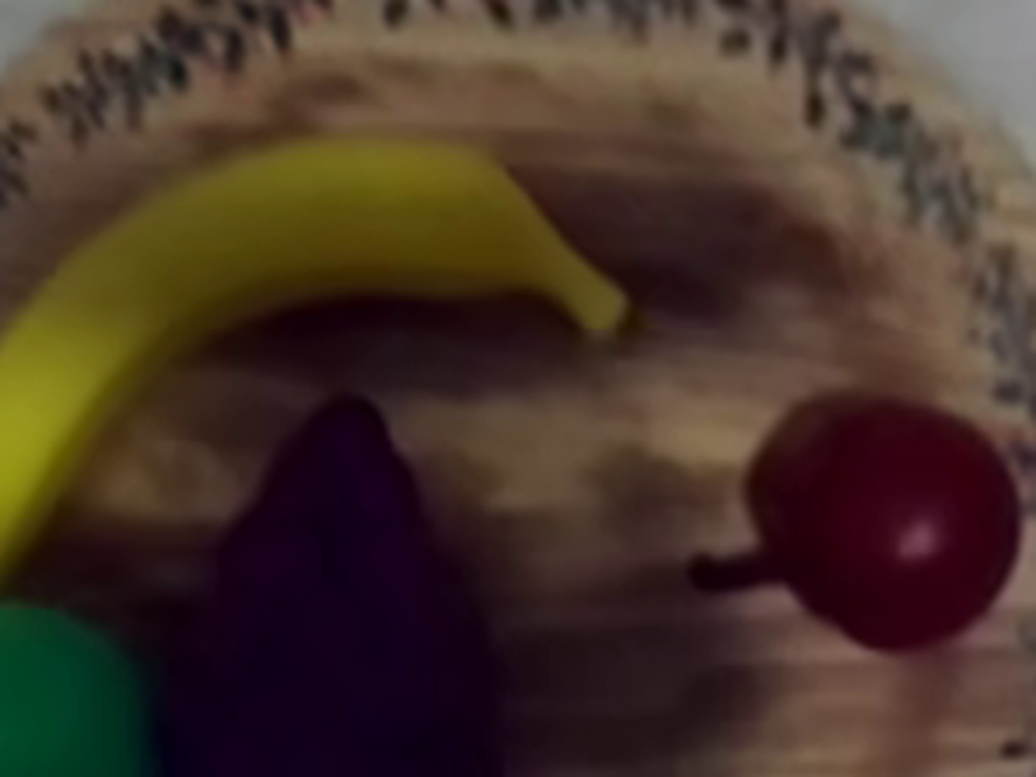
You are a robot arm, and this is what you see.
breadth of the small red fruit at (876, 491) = 43 millimetres
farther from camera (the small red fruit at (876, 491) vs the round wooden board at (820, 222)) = The round wooden board
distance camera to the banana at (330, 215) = 253 millimetres
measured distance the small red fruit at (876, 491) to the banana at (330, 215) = 114 millimetres
